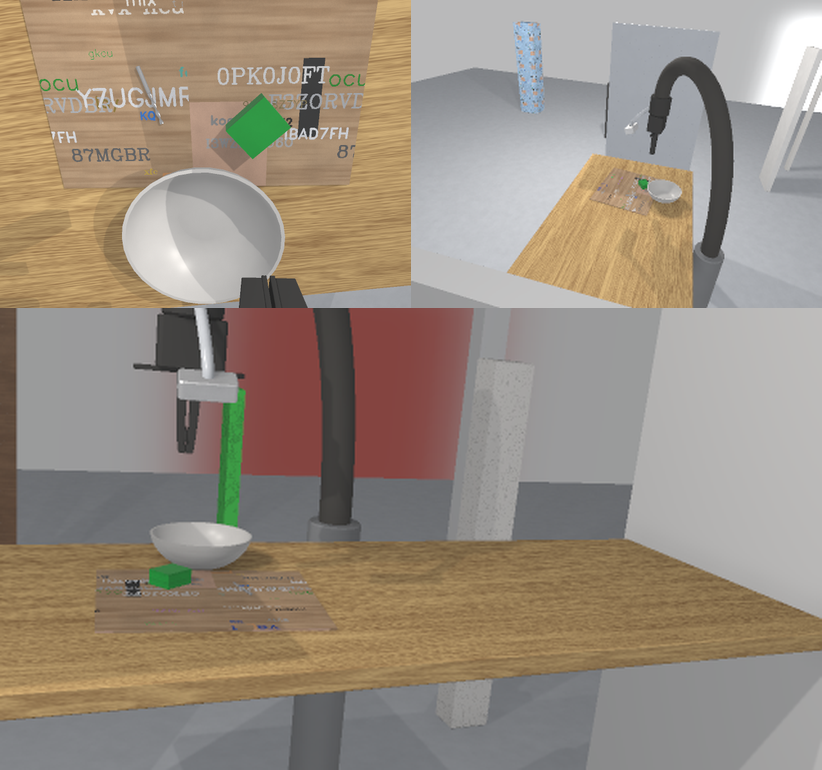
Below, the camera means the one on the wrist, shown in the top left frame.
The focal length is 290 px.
camera distance difference the bowl seen at (202,235) vs the block seen at (257,126): 5.9 cm
camera distance difference the point at (366,186) vs the point at (196,11): 4.6 cm
camera-to-point at (374,153) distance: 25.8 cm
the point at (153,131) camera depth: 26.0 cm
